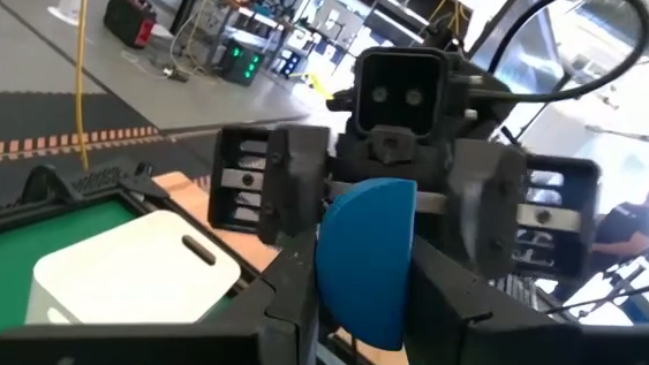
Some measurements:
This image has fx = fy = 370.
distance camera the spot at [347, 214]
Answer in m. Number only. 0.087
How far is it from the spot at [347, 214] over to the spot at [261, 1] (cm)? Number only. 483.1
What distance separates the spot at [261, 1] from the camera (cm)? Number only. 435.8
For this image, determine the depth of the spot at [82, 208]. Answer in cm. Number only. 51.1
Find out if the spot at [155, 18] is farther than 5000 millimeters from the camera No
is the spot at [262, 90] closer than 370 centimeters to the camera No
